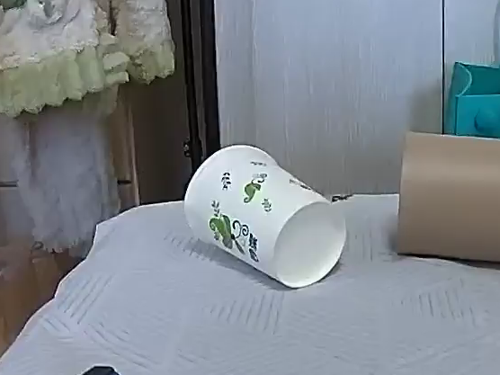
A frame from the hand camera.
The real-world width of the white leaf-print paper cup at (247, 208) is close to 5.6 centimetres.
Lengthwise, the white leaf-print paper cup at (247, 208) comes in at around 10.0 centimetres.
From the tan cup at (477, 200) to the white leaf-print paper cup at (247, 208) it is 12.9 centimetres.
